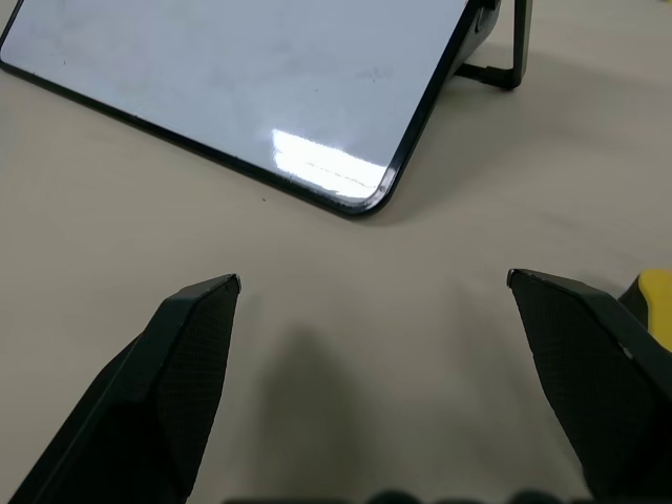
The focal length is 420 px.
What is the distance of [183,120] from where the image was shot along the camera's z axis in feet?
0.650

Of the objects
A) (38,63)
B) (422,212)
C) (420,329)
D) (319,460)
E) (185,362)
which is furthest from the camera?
(38,63)

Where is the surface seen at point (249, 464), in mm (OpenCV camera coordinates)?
(-20, 54, 103)

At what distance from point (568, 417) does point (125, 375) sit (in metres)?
0.078

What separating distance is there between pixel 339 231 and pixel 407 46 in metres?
0.080

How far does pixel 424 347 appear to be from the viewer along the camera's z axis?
0.423 ft

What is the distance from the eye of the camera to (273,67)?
186 mm

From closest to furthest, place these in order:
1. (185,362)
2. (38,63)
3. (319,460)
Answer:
(185,362) → (319,460) → (38,63)

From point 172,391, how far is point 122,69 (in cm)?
21.2

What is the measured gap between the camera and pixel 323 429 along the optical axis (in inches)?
4.40

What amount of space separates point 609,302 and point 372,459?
0.069 metres

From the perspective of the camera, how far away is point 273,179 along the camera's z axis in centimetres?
17.7

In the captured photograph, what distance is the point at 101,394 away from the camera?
0.059 meters

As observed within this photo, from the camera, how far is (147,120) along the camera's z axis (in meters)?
0.206

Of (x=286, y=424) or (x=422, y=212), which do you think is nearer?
(x=286, y=424)

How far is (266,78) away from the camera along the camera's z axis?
0.186 metres

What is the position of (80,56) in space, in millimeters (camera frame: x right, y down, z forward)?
(-141, -111, 231)

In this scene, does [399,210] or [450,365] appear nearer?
[450,365]

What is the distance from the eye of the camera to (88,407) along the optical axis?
0.058 m

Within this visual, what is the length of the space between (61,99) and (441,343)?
25.7cm

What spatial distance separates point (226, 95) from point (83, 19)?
12.0 cm

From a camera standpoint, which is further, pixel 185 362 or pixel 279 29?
pixel 279 29

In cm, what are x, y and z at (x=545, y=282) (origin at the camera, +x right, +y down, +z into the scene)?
(4.5, 0.6, 8.6)
